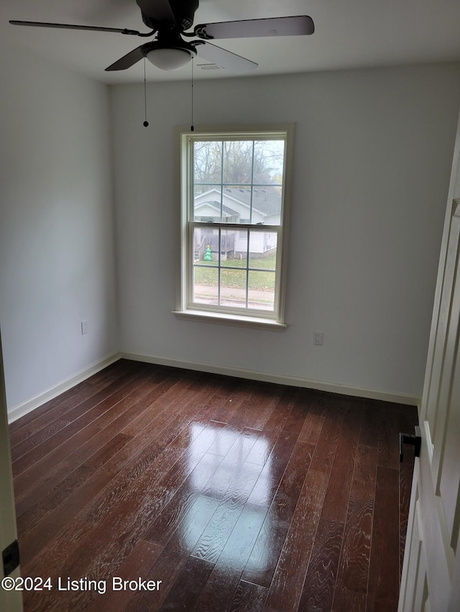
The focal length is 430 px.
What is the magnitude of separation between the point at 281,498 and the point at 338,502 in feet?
1.01

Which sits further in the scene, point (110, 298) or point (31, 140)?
point (110, 298)

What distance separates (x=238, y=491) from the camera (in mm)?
2379

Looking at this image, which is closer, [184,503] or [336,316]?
[184,503]

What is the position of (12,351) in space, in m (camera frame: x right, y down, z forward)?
(-1.53, 0.32, 3.02)

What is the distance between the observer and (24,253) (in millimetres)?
3021

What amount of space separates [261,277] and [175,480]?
187 cm

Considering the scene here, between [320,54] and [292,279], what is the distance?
5.29 ft

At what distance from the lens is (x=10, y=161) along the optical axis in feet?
9.27

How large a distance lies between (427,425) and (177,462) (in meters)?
1.81

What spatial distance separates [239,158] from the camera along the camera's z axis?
358cm

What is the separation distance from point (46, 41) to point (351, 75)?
2.05 m

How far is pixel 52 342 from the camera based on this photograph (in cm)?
339

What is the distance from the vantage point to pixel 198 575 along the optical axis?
71.8 inches

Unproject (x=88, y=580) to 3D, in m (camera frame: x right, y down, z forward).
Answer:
(-0.59, 1.15, 1.80)

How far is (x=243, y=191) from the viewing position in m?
3.62

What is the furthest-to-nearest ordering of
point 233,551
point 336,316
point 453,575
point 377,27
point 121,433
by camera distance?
1. point 336,316
2. point 121,433
3. point 377,27
4. point 233,551
5. point 453,575

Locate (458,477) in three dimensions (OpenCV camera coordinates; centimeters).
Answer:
(36, 27, 69)

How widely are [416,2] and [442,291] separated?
1.70 m

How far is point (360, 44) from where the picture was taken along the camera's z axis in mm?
2576

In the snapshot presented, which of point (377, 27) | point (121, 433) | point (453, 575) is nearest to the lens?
point (453, 575)

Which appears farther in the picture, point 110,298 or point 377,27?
point 110,298

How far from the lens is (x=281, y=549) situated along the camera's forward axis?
78.1 inches
